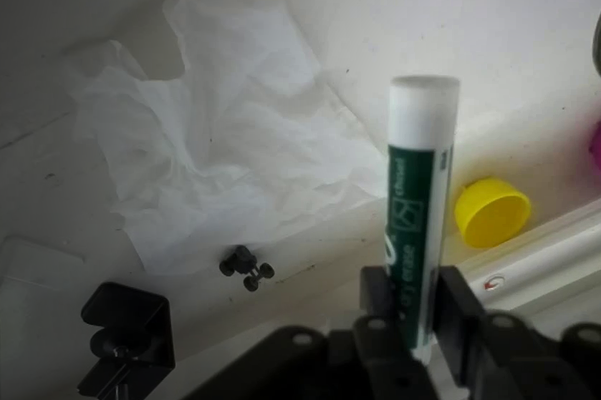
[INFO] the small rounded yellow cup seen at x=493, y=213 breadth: 5.8 cm
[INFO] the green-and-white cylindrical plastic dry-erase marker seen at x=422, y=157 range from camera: 13.6 cm
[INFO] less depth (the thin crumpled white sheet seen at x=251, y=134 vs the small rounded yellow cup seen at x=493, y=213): the thin crumpled white sheet
